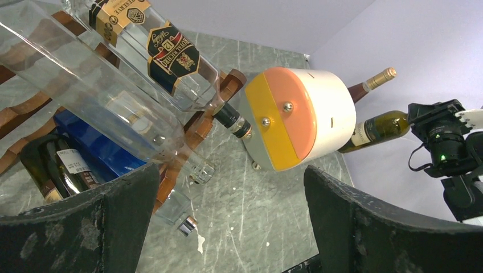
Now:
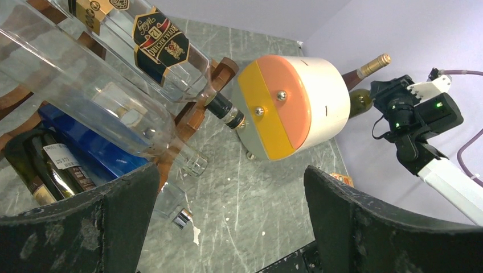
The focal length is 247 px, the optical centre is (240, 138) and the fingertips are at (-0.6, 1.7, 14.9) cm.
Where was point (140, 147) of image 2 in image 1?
[150, 153]
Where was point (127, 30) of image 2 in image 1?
[142, 43]
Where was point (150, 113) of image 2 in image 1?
[160, 121]
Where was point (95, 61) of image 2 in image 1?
[111, 71]
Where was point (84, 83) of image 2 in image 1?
[99, 91]
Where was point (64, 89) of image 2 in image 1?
[81, 96]
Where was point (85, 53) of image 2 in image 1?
[101, 63]
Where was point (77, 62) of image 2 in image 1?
[94, 71]
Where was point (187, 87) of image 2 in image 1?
[196, 97]
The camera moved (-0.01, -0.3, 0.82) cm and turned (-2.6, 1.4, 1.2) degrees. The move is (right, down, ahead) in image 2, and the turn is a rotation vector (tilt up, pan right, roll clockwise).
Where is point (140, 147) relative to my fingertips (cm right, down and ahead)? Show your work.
Match in image 1: (150, 153)
Lens distortion: small
With the camera's turn undone = (150, 153) rotated by (2.6, -1.4, -1.2) degrees = (143, 144)
Parallax in x = 143 - 140 = 3 px, too small to triangulate
Estimated depth ≈ 25.7 cm
Right of the camera = (x - centre x) · depth / focal length = (140 - 240) · 25.7 / 247 = -10.4 cm
Down from the camera = (y - centre y) · depth / focal length = (147 - 138) · 25.7 / 247 = 0.9 cm
Offset = (right, down, depth) - fingertips = (-10.4, 0.9, 25.7) - (-0.6, 1.7, 14.9) = (-9.8, -0.8, 10.8) cm
If I closed now, would that point be between the fingertips? no
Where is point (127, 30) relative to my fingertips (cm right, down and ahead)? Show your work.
Match in image 1: (142, 43)
Lens distortion: small
With the camera's turn undone = (142, 43) rotated by (2.6, -1.4, -1.2) degrees = (131, 31)
Parallax in x = 131 - 127 = 4 px, too small to triangulate
Estimated depth ≈ 26.4 cm
Right of the camera = (x - centre x) · depth / focal length = (127 - 240) · 26.4 / 247 = -12.1 cm
Down from the camera = (y - centre y) · depth / focal length = (30 - 138) · 26.4 / 247 = -11.5 cm
Offset = (right, down, depth) - fingertips = (-12.1, -11.5, 26.4) - (-0.6, 1.7, 14.9) = (-11.5, -13.2, 11.5) cm
If I closed now, would that point be between the fingertips? no
